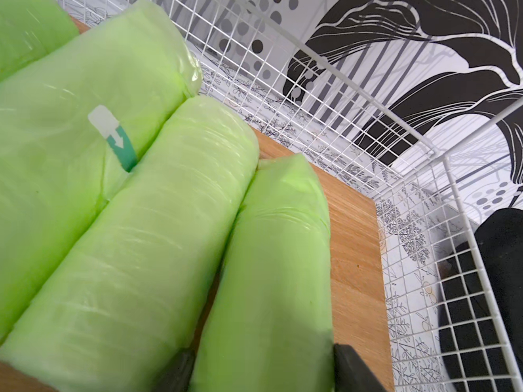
A ruler laid along the outer green roll at <108, 320> would read about 12.4 cm.
Width-wise, the outer green roll at <108, 320> comes in at 4.7 cm.
